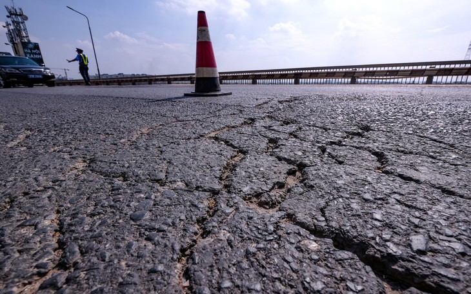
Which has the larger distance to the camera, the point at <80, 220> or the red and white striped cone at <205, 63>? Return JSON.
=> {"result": "red and white striped cone at <205, 63>"}
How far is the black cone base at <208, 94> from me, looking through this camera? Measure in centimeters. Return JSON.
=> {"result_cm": 230.4}
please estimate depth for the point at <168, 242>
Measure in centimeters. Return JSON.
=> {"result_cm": 73.3}
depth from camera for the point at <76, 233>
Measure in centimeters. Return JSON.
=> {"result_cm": 74.9}
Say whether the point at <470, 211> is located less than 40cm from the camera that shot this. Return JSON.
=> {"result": false}
